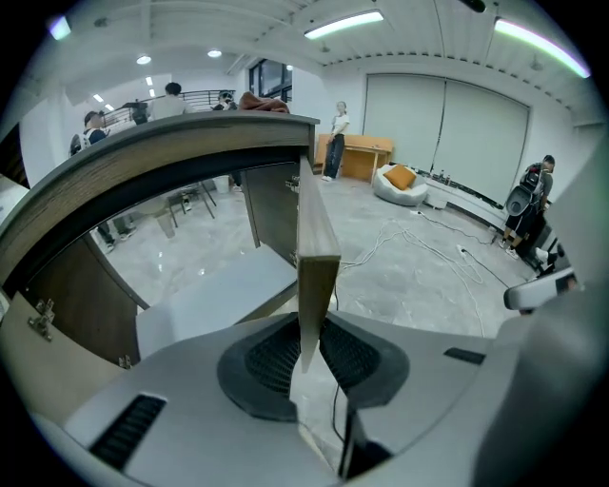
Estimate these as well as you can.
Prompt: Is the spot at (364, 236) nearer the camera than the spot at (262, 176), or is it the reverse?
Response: The spot at (262, 176), I think.

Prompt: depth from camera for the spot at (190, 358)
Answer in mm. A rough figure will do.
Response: 41 mm.

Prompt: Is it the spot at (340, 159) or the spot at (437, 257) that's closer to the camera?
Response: The spot at (437, 257) is in front.

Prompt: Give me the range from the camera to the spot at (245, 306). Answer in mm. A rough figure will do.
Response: Estimated at 473 mm.

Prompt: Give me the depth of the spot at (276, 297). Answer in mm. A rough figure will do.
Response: Somewhere near 517 mm.

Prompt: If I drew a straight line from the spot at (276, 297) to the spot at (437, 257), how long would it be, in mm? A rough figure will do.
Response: Just about 1347 mm.

